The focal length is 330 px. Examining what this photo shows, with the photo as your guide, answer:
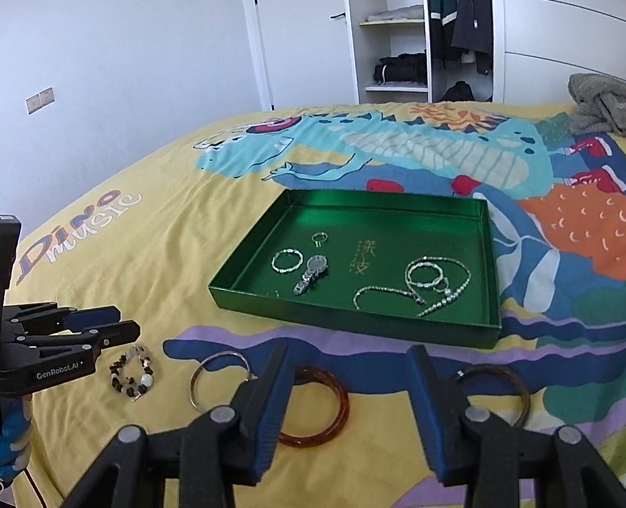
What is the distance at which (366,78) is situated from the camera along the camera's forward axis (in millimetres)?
1567

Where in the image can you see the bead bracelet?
[133,376]

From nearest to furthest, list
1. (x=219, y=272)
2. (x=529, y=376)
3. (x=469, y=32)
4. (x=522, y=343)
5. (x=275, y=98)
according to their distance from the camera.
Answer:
1. (x=529, y=376)
2. (x=522, y=343)
3. (x=219, y=272)
4. (x=469, y=32)
5. (x=275, y=98)

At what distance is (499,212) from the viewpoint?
1.259 ft

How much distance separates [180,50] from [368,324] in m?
2.307

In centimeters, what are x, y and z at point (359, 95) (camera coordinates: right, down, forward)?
(22.9, -85.1, 156.6)

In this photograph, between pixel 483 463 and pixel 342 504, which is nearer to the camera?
pixel 483 463

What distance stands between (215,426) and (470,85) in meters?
1.896

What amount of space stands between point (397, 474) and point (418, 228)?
308 millimetres

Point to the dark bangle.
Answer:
(505, 387)

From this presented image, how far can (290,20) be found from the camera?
1.962m

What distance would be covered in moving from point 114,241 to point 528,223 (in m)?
0.698

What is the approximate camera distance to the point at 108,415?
266mm

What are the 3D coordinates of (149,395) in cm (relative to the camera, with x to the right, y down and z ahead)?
(-17.5, 14.4, 28.4)

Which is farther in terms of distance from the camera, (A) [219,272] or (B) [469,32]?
(B) [469,32]

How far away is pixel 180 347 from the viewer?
0.328m

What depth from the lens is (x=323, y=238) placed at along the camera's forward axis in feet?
1.408

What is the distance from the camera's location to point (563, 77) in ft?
3.068

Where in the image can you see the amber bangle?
[315,408]

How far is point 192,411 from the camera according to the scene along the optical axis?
0.263 metres
